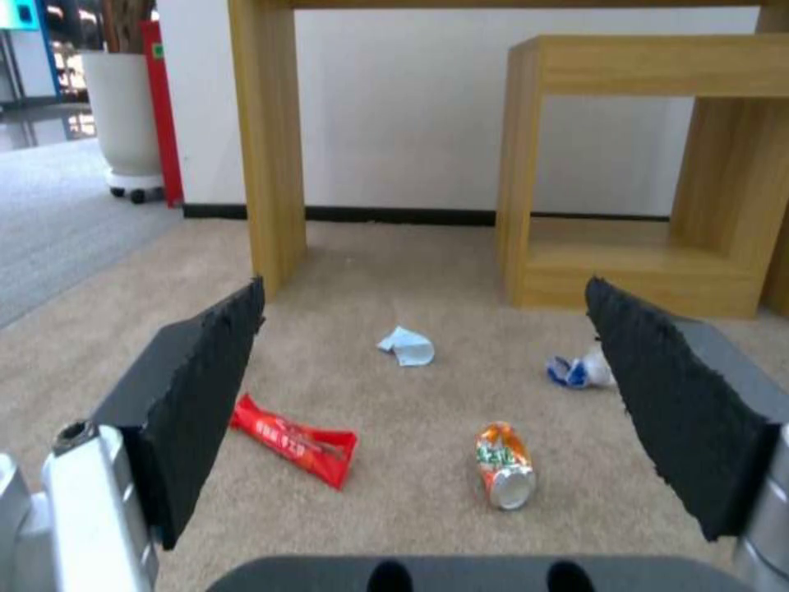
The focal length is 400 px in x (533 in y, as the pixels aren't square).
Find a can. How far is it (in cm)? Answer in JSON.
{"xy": [503, 466], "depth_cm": 53.8}
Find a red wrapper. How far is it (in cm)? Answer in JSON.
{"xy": [294, 437], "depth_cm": 59.7}
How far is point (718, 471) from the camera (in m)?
0.08
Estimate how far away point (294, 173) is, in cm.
121.6
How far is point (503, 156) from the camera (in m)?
1.19
